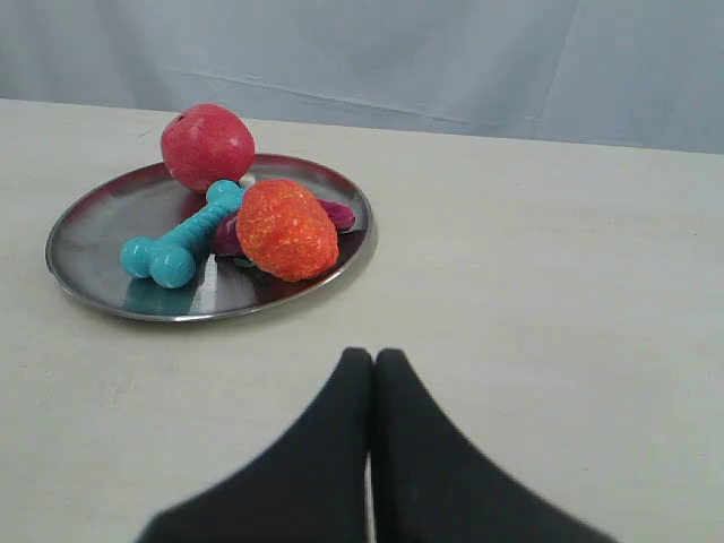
**The turquoise bone seen at (182, 240) vs. the red ball seen at (206, 146): which is closer to the gripper fingertips?**
the turquoise bone

**Gripper needs to line up with the plate seen at (85, 232). Right or left?**
left

**With respect to the picture, does the plate seen at (85, 232) head down or up to reach the red ball seen at (206, 146)?**
up

